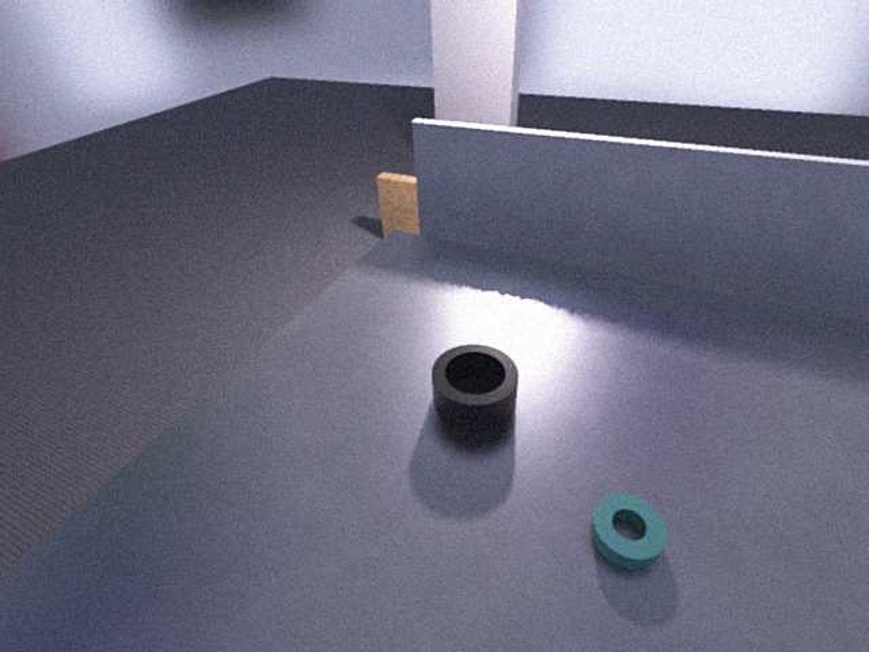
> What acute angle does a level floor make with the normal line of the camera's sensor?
39 degrees
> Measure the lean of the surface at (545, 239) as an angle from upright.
0 degrees
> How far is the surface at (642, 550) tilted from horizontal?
1 degree
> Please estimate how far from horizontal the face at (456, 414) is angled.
90 degrees
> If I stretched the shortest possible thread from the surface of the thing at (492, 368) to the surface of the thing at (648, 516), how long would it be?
5.6 inches
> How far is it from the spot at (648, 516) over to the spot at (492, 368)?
9.7 inches
